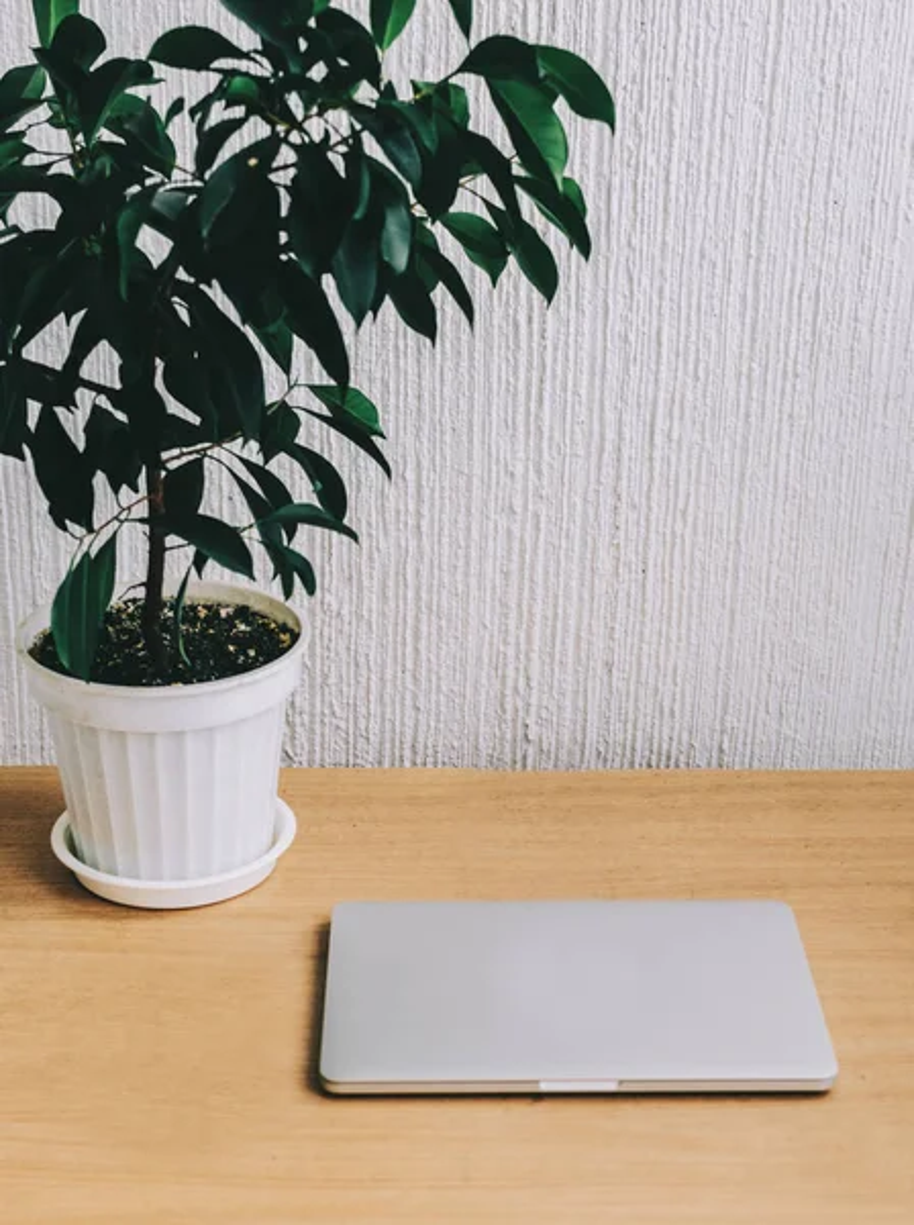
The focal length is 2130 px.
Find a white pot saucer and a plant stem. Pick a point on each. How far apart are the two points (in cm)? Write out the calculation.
White pot saucer: pixel (174, 887), depth ≈ 148.8 cm
Plant stem: pixel (156, 568), depth ≈ 145.9 cm
Gap across the image ≈ 22.2 cm
Depth gap = 148.8 - 145.9 = 2.9 cm
Total distance = √(gap across the image² + depth gap²) = √(22.2² + 2.9²) = 22.4 cm
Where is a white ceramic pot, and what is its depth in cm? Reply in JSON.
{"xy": [172, 770], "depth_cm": 145.6}
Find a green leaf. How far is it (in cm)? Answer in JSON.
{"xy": [229, 362], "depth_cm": 130.2}
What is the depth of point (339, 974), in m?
1.423
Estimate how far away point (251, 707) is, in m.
1.455
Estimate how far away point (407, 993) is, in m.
1.409
